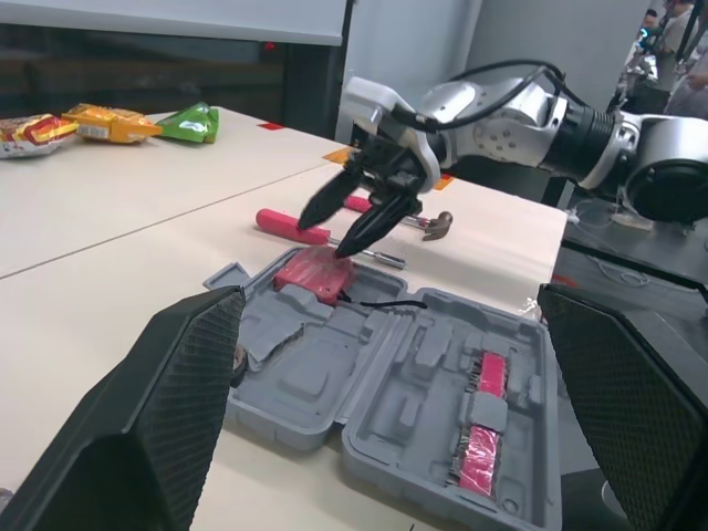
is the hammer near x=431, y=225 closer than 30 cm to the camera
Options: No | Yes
No
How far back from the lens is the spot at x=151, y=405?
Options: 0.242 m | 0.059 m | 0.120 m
0.059 m
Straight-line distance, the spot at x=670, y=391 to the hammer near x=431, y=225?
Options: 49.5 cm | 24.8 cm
49.5 cm
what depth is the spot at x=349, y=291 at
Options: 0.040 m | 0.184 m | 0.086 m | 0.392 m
0.392 m
